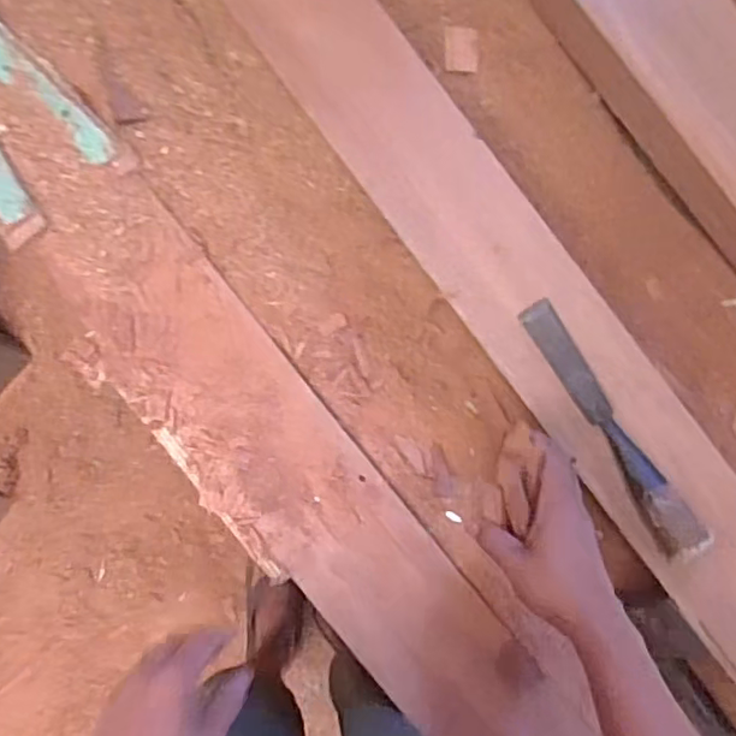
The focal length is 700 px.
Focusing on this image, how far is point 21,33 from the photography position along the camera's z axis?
0.739 metres

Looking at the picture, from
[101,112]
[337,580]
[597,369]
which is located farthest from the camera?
[101,112]

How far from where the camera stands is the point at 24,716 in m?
1.353

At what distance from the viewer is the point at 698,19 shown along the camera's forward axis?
61.0cm

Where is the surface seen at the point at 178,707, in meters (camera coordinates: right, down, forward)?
(-0.127, 0.230, 0.473)

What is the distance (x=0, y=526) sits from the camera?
4.265 ft

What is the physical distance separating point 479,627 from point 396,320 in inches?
12.52

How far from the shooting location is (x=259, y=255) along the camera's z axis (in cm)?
71.9

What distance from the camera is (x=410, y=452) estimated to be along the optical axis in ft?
2.279

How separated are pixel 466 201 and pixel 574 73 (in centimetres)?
20.3

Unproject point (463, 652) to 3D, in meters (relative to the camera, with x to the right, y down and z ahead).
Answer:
(0.092, 0.275, 0.653)

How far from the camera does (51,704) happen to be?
1.359 m

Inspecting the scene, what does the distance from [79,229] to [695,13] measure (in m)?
0.597

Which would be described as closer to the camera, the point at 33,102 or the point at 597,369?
the point at 597,369

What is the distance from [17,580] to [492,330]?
112.7 centimetres

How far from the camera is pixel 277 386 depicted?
2.271ft

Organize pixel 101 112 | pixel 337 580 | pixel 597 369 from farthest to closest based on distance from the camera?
1. pixel 101 112
2. pixel 337 580
3. pixel 597 369

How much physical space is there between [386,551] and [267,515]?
0.388ft

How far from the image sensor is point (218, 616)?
134.6 cm

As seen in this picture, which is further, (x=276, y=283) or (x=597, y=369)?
(x=276, y=283)

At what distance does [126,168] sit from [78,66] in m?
0.112

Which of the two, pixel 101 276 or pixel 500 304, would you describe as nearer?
pixel 500 304

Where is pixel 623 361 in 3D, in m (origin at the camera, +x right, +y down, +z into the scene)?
(0.219, -0.006, 0.584)
